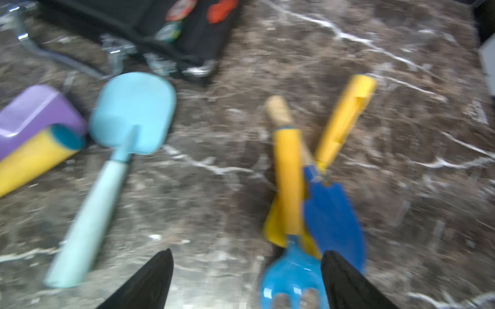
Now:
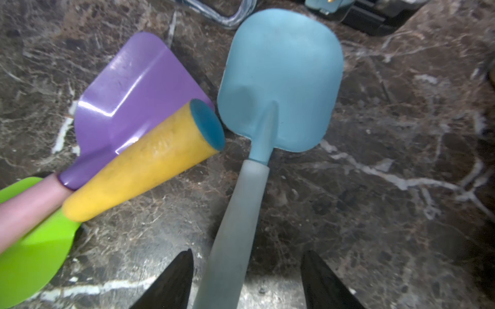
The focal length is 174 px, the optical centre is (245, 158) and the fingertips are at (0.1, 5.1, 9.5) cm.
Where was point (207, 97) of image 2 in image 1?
[82, 123]
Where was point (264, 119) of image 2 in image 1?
[126, 135]
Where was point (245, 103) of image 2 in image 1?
[113, 126]
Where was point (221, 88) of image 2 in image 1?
[92, 117]
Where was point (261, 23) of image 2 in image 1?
[124, 80]
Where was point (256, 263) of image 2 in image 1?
[119, 230]
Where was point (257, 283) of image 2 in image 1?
[119, 244]
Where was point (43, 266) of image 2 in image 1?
out of view
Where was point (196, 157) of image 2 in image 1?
[57, 157]
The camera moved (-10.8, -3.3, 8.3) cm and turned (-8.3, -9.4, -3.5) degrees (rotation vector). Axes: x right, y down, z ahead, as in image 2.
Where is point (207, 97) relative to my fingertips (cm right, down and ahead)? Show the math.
Same point in image 1: (82, 123)
Lens distortion: small
With the camera's turn undone = (82, 123) rotated by (8.3, 9.4, 3.5) degrees = (126, 94)
Parallax in x = 126 - 207 = -81 px
Pixels from centre = 126 - 245 = -119 px
Depth = (focal length × move right - pixels from centre × move ahead) / parallax = (174 × (-10.8) - (-119) × 8.3) / (-81) = (-1879.2 - (-987.7)) / (-81) = -891.5 / (-81) = 11.0 cm
Right of the camera ≈ -2.4 cm
Down from the camera ≈ -3.6 cm
Offset = (right, down, depth) - fingertips = (-2.4, -3.6, 11.0) - (0.1, 5.1, 9.5) = (-2.5, -8.7, 1.5) cm
Would the fingertips close on that exact spot? no
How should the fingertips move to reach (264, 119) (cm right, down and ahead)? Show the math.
Same point in image 1: (126, 135)
Lens distortion: small
With the camera's turn undone = (126, 135) rotated by (8.3, 9.4, 3.5) degrees = (163, 106)
Parallax in x = 163 - 264 = -101 px
Pixels from centre = 163 - 245 = -82 px
Depth = (focal length × move right - pixels from centre × move ahead) / parallax = (174 × (-10.8) - (-82) × 8.3) / (-101) = (-1879.2 - (-680.6)) / (-101) = -1198.6 / (-101) = 11.9 cm
Right of the camera ≈ 1.3 cm
Down from the camera ≈ -2.5 cm
Offset = (right, down, depth) - fingertips = (1.3, -2.5, 11.9) - (0.1, 5.1, 9.5) = (1.2, -7.6, 2.4) cm
Would the fingertips close on that exact spot? no
